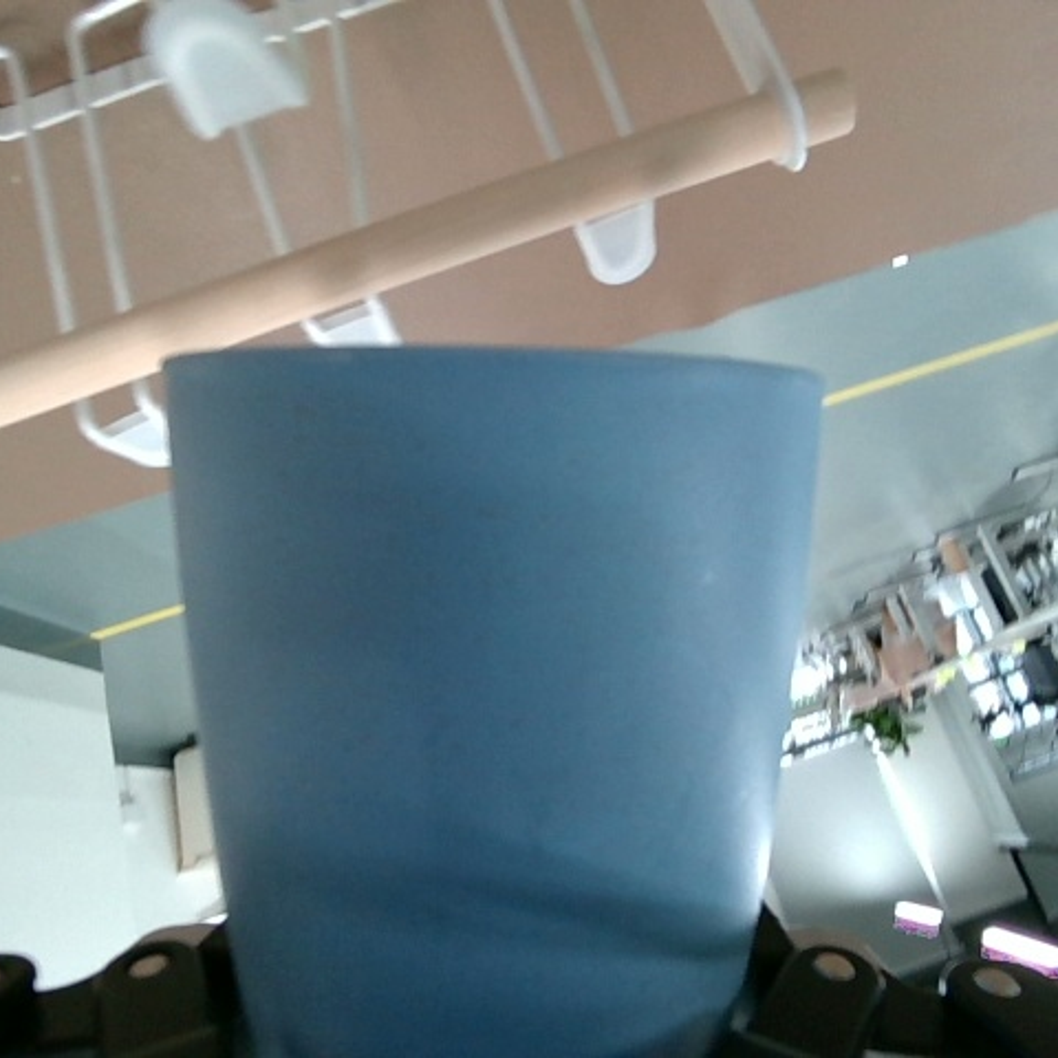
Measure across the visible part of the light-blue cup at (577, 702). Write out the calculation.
Actual size ≈ 6.5 cm
Edge pixels: (197, 702), (787, 702)
Apparent size = 787 - 197 = 590 px
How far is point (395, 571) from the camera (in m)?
0.075
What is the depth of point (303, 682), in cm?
8.1
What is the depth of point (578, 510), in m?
0.075
